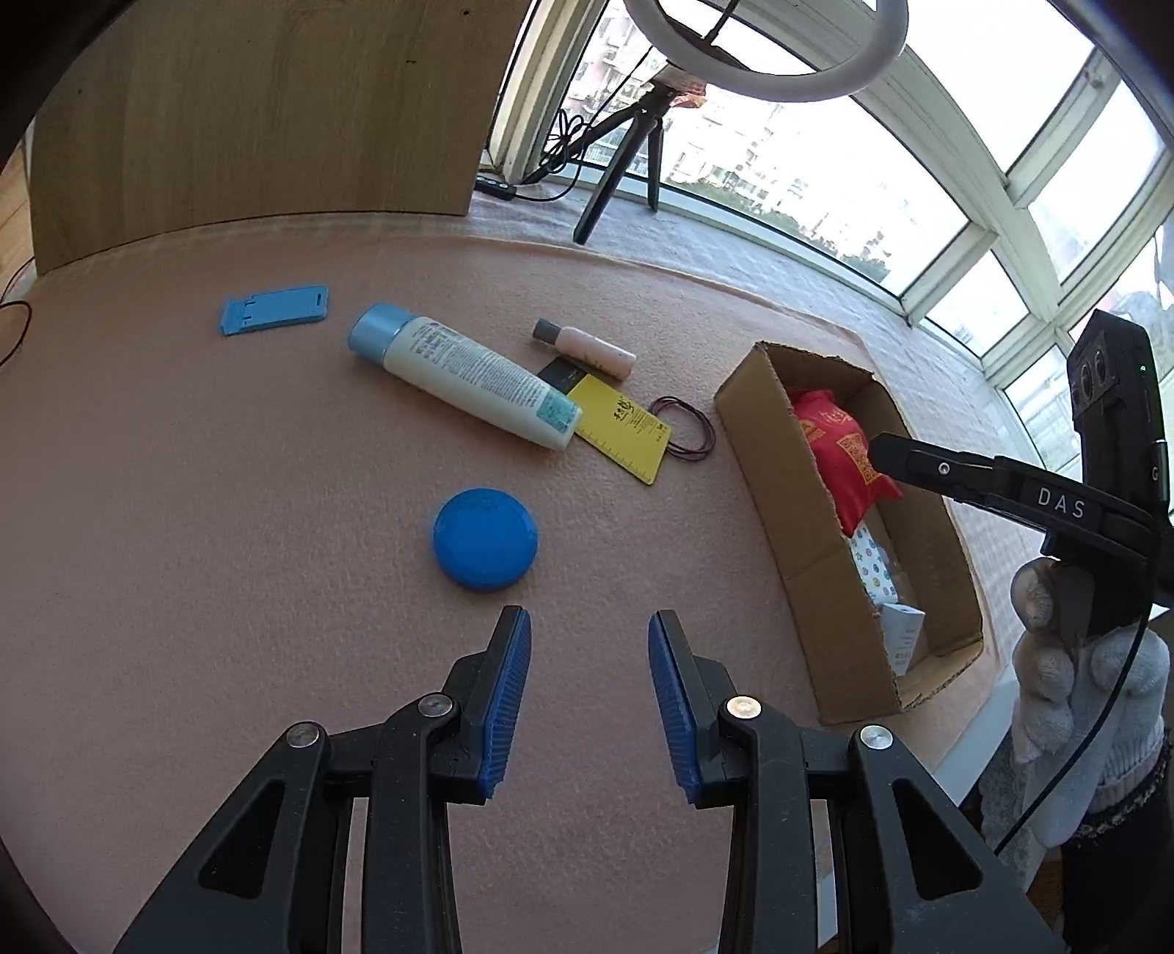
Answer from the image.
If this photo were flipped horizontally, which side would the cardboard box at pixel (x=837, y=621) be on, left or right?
left
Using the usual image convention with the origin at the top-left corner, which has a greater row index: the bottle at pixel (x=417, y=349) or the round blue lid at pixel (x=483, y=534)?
the round blue lid
